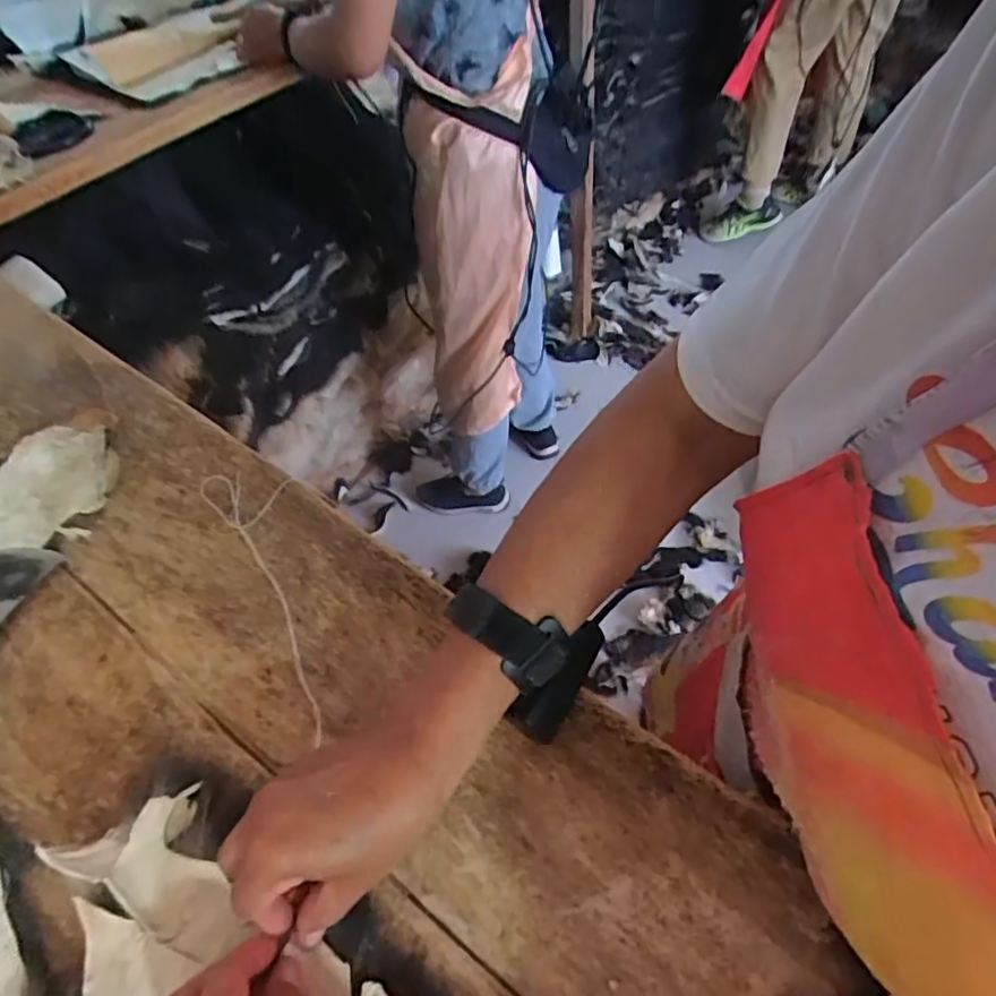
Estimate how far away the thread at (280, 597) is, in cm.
46.4
